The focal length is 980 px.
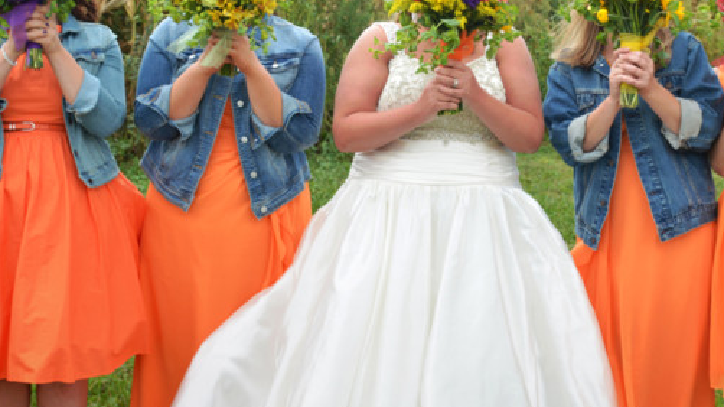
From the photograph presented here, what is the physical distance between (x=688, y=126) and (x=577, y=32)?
555 mm

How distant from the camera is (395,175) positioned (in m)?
3.54

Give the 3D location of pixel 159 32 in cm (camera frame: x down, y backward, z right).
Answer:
(-67, -392, -80)

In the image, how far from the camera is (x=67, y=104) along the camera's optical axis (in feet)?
11.7

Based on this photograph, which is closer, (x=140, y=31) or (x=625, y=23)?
(x=625, y=23)

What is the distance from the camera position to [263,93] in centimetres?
359

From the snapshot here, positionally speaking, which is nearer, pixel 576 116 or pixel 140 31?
pixel 576 116

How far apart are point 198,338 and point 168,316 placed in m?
0.15

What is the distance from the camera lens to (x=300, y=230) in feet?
12.8

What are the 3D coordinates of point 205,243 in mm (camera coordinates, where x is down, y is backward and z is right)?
(154, -3811, -604)

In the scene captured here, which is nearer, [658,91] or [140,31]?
[658,91]

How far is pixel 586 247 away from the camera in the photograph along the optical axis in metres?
3.83

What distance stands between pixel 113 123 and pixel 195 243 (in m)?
0.55

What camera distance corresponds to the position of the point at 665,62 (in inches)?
144

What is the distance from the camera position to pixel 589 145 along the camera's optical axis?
363 cm

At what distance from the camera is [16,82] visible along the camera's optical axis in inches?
139

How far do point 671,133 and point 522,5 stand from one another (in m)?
8.36

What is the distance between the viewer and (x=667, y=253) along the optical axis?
3.65m

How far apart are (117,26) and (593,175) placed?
24.6 ft

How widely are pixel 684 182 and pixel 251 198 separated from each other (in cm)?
164

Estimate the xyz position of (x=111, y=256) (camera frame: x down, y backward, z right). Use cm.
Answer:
(19, -363, -92)
